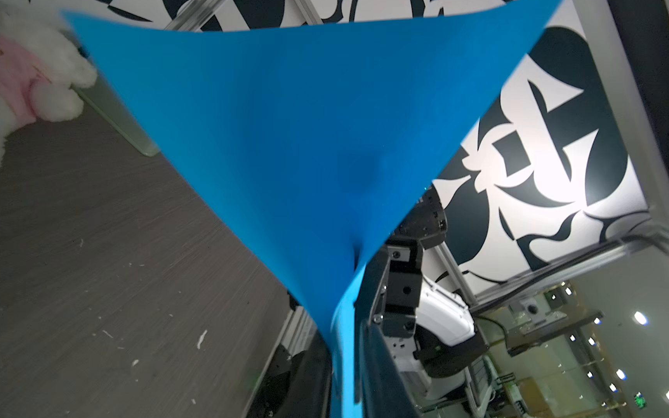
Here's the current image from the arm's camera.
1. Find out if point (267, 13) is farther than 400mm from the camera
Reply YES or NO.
YES
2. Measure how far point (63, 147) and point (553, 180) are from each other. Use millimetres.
1039
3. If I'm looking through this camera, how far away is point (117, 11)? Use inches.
21.2
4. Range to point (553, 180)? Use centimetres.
63.7
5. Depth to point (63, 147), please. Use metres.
0.458
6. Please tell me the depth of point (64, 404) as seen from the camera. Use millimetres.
346
